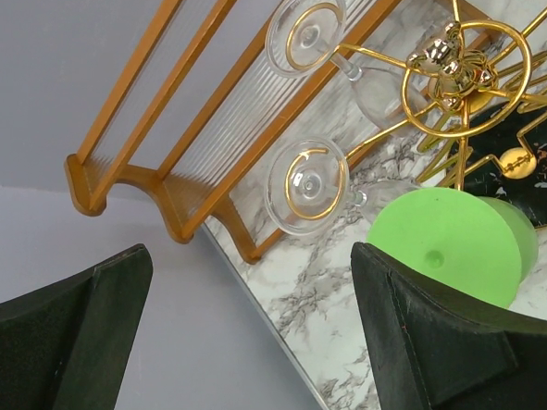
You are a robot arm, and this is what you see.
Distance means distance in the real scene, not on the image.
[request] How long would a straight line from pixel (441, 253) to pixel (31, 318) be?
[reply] 177 mm.
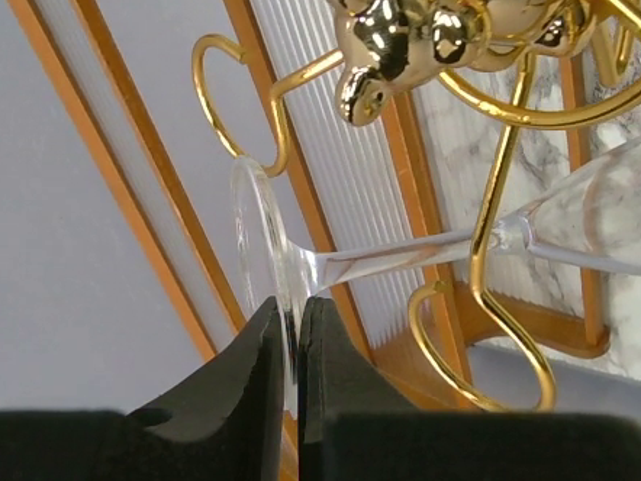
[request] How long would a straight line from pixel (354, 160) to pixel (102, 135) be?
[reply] 216 mm.
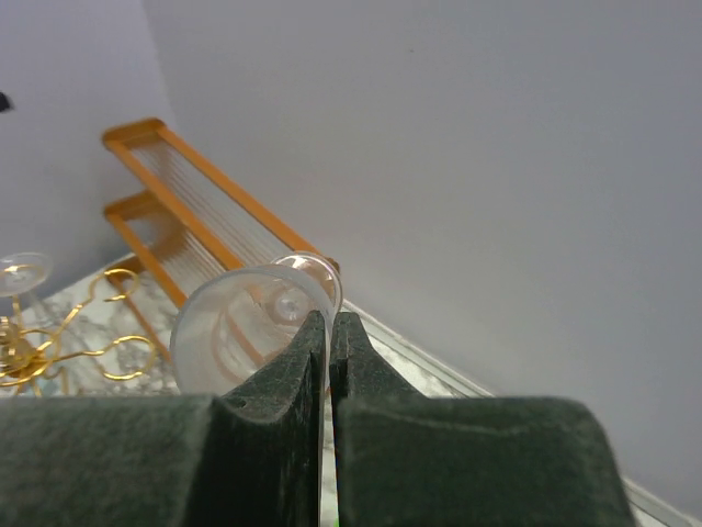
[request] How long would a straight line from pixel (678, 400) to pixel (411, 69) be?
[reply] 535 mm.
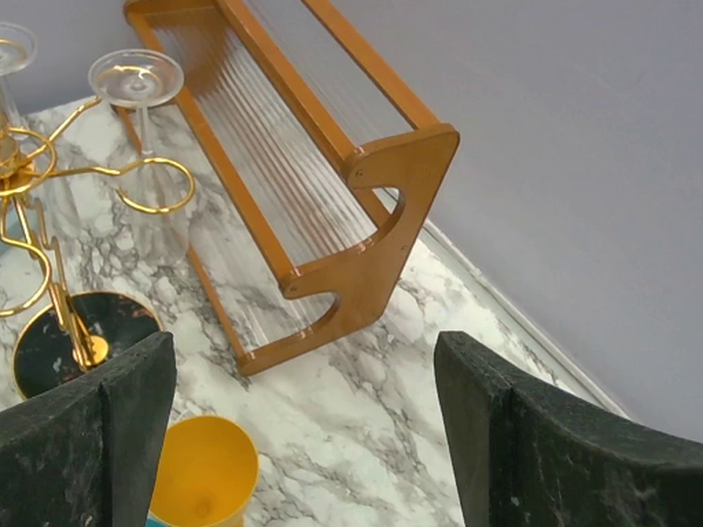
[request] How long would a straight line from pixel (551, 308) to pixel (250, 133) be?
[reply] 509 mm.
